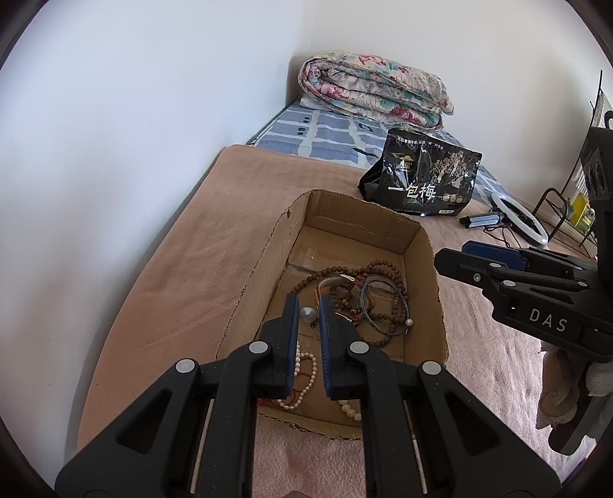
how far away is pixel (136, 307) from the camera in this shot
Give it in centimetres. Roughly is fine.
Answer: Close to 21 centimetres.
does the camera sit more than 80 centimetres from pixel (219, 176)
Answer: No
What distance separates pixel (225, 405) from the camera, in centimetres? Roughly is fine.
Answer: 5 centimetres from the camera.
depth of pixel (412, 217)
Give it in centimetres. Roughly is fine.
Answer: Estimated at 41 centimetres.
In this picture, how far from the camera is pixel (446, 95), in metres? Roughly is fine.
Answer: It's about 0.79 metres away.
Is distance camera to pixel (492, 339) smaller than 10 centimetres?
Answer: No
